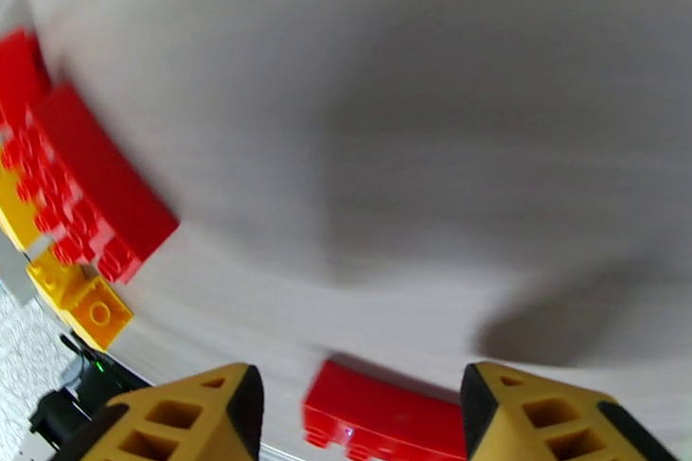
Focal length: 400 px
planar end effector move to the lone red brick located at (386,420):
0.4cm to the right / 3.1cm down
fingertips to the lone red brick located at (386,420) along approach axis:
0.6cm
